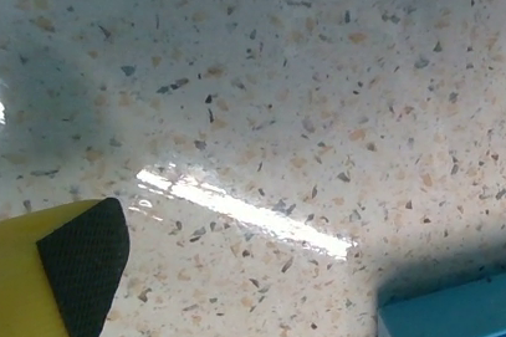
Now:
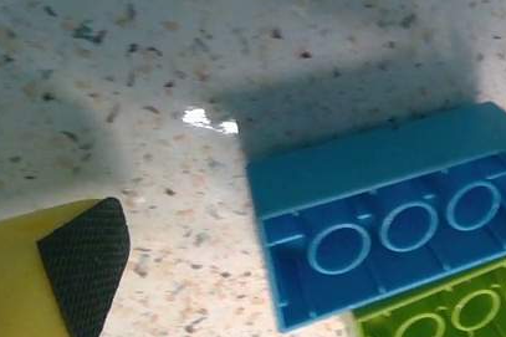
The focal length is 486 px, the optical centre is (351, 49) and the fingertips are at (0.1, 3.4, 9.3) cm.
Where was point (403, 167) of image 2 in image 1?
out of view
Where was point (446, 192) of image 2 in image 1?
out of view
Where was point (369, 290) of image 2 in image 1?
out of view
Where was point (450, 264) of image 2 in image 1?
out of view
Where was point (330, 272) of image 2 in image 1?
out of view
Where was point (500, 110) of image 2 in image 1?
out of view
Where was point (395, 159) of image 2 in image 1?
[499, 312]
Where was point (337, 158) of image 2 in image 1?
[452, 307]
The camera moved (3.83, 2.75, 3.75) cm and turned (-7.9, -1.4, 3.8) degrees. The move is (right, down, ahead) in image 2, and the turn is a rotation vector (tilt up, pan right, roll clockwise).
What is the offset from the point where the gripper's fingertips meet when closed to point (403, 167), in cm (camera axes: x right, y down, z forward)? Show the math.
Same point in image 1: out of view, so can't triangulate
Depth by eye ≈ 10.0 cm
Right of the camera = (x − centre x) × depth / focal length = (403 − 351) × 10.0 / 486 = 1.1 cm
Down from the camera = (y − centre y) × depth / focal length = (167 − 49) × 10.0 / 486 = 2.4 cm
From the fingertips = (right, down, depth) − fingertips = (1.1, 2.4, 10.0) − (0.1, 3.4, 9.3) = (1.0, -1.0, 0.7) cm
Between the fingers? maybe
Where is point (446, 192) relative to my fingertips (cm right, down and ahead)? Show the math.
Same point in image 1: out of view, so can't triangulate
Depth by eye ≈ 10.6 cm
Right of the camera = (x − centre x) × depth / focal length = (446 − 351) × 10.6 / 486 = 2.1 cm
Down from the camera = (y − centre y) × depth / focal length = (192 − 49) × 10.6 / 486 = 3.1 cm
From the fingertips = (right, down, depth) − fingertips = (2.1, 3.1, 10.6) − (0.1, 3.4, 9.3) = (2.0, -0.3, 1.3) cm
Between the fingers? maybe
